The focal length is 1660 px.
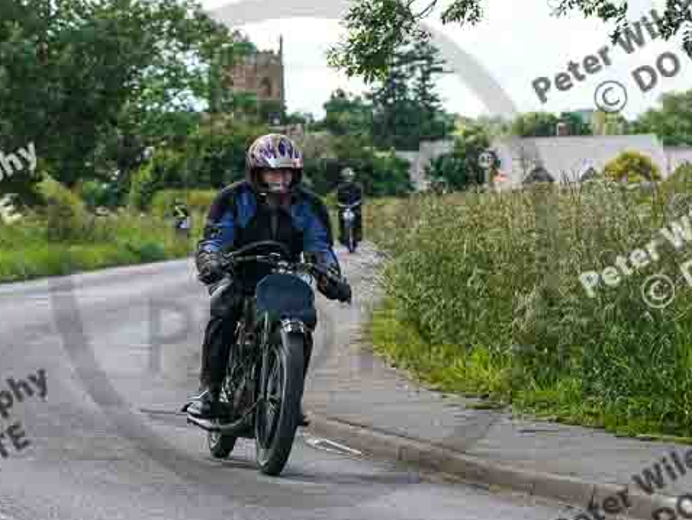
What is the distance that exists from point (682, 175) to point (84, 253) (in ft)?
89.3

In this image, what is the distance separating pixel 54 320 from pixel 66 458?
12.8 metres

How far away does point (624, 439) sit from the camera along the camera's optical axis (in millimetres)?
11684

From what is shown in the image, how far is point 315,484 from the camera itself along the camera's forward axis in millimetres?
10372

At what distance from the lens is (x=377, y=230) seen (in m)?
20.5

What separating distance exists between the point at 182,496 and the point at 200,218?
48.2m

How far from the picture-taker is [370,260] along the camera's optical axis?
2088 cm

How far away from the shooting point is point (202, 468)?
1112 cm

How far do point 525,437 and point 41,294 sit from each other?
19.5 metres

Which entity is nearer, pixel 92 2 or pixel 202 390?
pixel 202 390

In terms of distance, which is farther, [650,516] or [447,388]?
[447,388]

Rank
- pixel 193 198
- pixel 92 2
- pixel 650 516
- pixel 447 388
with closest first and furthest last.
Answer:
pixel 650 516, pixel 447 388, pixel 193 198, pixel 92 2

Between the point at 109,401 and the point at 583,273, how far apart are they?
456 centimetres

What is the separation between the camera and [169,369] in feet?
60.0

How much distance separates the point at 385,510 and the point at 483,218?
7418 mm

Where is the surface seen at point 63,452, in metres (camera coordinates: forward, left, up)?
(11.83, 2.02, -1.37)

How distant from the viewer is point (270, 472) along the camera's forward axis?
1068 cm

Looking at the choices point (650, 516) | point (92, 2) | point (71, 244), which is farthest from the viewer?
point (92, 2)

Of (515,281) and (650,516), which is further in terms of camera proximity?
(515,281)

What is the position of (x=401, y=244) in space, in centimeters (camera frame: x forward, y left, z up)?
(1872, -62, 17)

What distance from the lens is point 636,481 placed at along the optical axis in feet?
32.1

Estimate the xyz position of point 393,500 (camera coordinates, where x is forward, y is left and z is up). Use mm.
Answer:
(9791, -281, -1410)

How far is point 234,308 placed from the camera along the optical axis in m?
11.2
